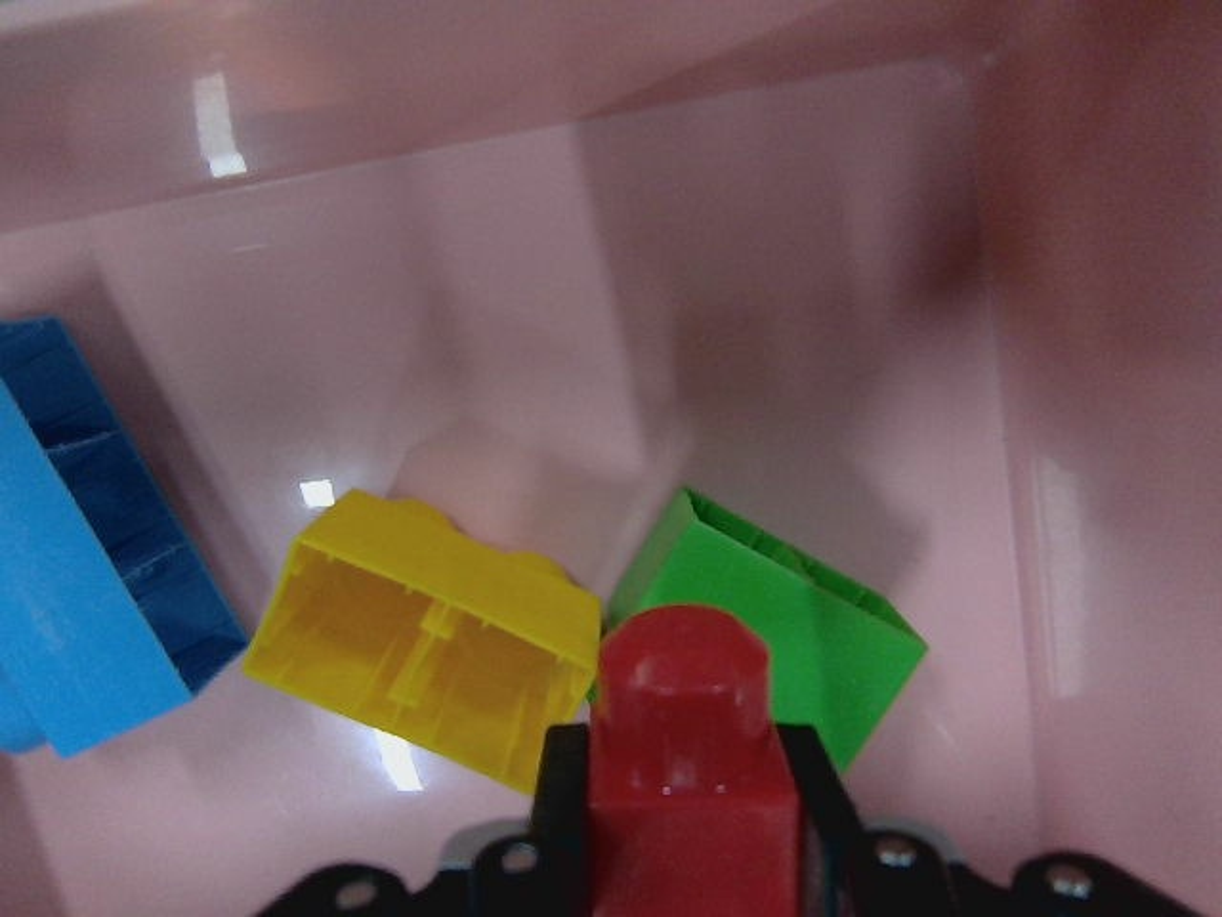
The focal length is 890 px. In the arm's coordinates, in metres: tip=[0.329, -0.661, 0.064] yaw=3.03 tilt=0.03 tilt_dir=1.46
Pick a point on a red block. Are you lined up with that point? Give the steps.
Red block: pixel (694, 797)
Spot straight below the gripper: (680, 778)
Gap right in the picture ≈ 0.001 m
Gap up in the picture ≈ 0.013 m (measured parallel to the ground, though from here the point appears below the landing spot)
Picture right, in the arm's axes = (cos(yaw), sin(yaw)) = (cos(3.03), sin(3.03)) = (-0.994, 0.111)
Picture up, in the arm's axes = (-sin(yaw), cos(yaw)) = (-0.111, -0.994)
Move = gap right × picture right + gap up × picture up = 0.001 × (-0.994, 0.111) + 0.013 × (-0.111, -0.994) = (-0.002, -0.013) m
New position = tip + move = (0.329, -0.661) + (-0.002, -0.013) = (0.327, -0.674) m
Length of the move = √((-0.002)² + (-0.013)²) = 0.013 m
Lined up (within 0.02 m)? 0.013 < 0.02, so yes
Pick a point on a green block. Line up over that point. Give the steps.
Green block: pixel (846, 650)
Spot straight below the gripper: (680, 778)
Gap right in the picture ≈ 0.039 m
Gap up in the picture ≈ 0.009 m
Picture right, in the arm's axes = (cos(yaw), sin(yaw)) = (cos(3.03), sin(3.03)) = (-0.994, 0.111)
Picture up, in the arm's axes = (-sin(yaw), cos(yaw)) = (-0.111, -0.994)
Move = gap right × picture right + gap up × picture up = 0.039 × (-0.994, 0.111) + 0.009 × (-0.111, -0.994) = (-0.040, -0.005) m
New position = tip + move = (0.329, -0.661) + (-0.040, -0.005) = (0.289, -0.666) m
Length of the move = √((-0.040)² + (-0.005)²) = 0.040 m
Lined up before moving (within 0.02 m)? 0.040 ≥ 0.02, so no
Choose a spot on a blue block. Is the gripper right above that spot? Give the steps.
Blue block: pixel (117, 621)
Spot straight below the gripper: (680, 778)
Gap right in the picture ≈ -0.116 m
Gap up in the picture ≈ 0.021 m
Picture right, in the arm's axes = (cos(yaw), sin(yaw)) = (cos(3.03), sin(3.03)) = (-0.994, 0.111)
Picture up, in the arm's axes = (-sin(yaw), cos(yaw)) = (-0.111, -0.994)
Move = gap right × picture right + gap up × picture up = -0.116 × (-0.994, 0.111) + 0.021 × (-0.111, -0.994) = (0.113, -0.034) m
New position = tip + move = (0.329, -0.661) + (0.113, -0.034) = (0.442, -0.695) m
Length of the move = √(0.113² + (-0.034)²) = 0.118 m
Lined up (within 0.02 m)? 0.118 ≥ 0.02, so no
